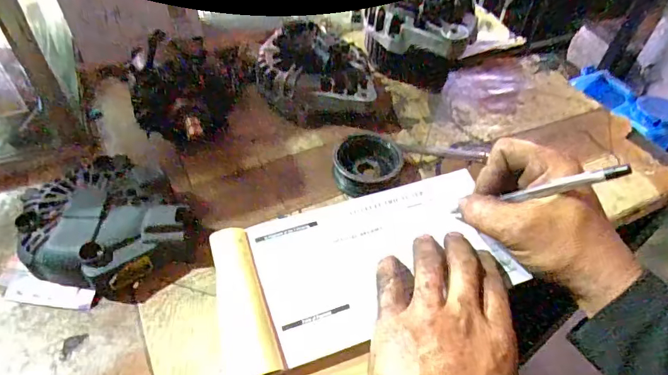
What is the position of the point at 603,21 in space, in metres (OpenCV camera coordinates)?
(0.948, -0.584, 1.500)

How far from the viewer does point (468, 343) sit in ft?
0.848

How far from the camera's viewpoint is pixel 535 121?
0.474 meters

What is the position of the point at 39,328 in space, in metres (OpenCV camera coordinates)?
(-0.203, 0.098, 0.296)

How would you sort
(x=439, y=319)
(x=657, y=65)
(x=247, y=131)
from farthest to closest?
(x=657, y=65) > (x=247, y=131) > (x=439, y=319)

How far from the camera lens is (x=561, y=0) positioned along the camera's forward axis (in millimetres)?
1603

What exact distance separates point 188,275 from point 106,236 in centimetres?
6.4

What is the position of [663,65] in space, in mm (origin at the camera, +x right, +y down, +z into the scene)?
(1086, -404, 1403)

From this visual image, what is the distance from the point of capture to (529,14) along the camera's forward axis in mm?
1725

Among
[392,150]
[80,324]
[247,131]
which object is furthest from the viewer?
[247,131]

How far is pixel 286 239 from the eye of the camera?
1.099 ft

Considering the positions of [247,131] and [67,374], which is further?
[247,131]

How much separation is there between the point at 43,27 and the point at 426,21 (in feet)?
1.303

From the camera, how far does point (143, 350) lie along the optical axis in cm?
29.2

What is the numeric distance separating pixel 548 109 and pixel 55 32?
545mm

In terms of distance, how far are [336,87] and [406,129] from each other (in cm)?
8.5

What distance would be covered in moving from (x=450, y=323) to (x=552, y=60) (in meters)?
1.755

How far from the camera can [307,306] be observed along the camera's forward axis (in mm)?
309

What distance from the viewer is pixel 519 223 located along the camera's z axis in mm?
291

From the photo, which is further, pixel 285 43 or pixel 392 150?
pixel 285 43

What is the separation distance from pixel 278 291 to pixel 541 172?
20.7 cm

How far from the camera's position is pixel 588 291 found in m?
0.287

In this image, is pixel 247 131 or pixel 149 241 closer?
pixel 149 241
